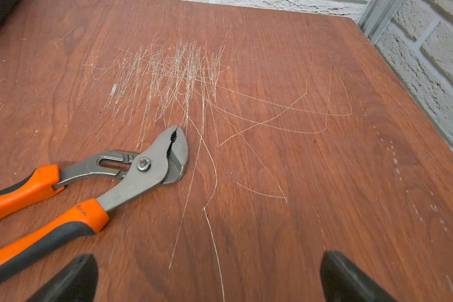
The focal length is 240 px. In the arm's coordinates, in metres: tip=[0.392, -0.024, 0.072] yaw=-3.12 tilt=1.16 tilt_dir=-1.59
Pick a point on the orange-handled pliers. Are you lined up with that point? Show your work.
Orange-handled pliers: at (159, 165)
Spot straight below the gripper: (202, 293)
Gap right in the picture ≈ -0.034 m
Gap up in the picture ≈ 0.073 m
Picture right, in the arm's axes = (cos(yaw), sin(yaw)) = (cos(-3.12), sin(-3.12)) = (-1.000, -0.022)
Picture up, in the arm's axes = (-sin(yaw), cos(yaw)) = (0.022, -1.000)
Move = gap right × picture right + gap up × picture up = -0.034 × (-1.000, -0.022) + 0.073 × (0.022, -1.000) = (0.036, -0.072) m
Goal = tip + move = (0.392, -0.024) + (0.036, -0.072) = (0.428, -0.096) m
Length of the move = √(0.036² + (-0.072)²) = 0.080 m
Lined up (within 0.02 m)? 0.080 ≥ 0.02, so no
